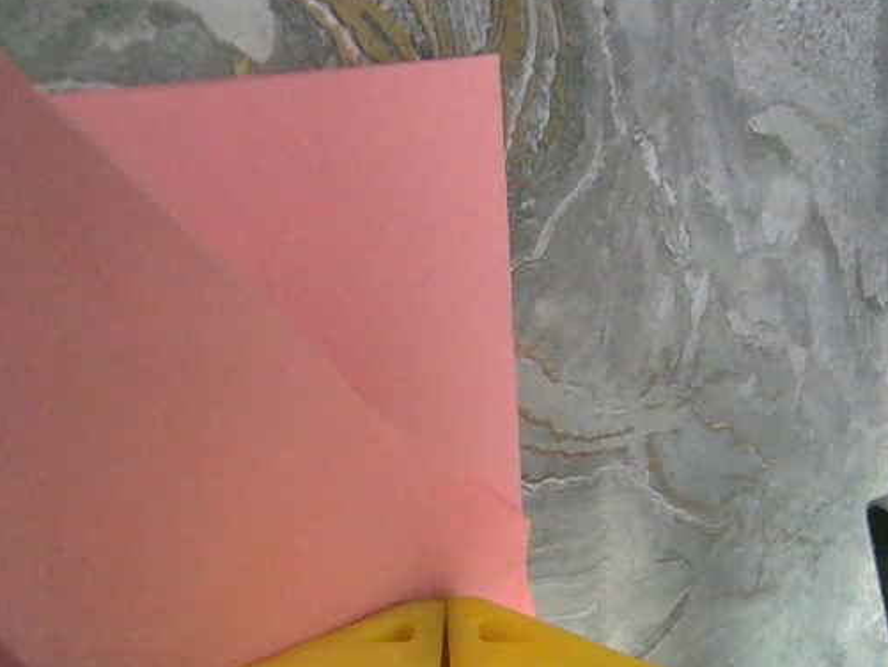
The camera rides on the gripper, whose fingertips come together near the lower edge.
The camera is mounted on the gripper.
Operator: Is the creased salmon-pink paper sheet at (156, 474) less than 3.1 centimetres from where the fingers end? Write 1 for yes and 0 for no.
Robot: 0
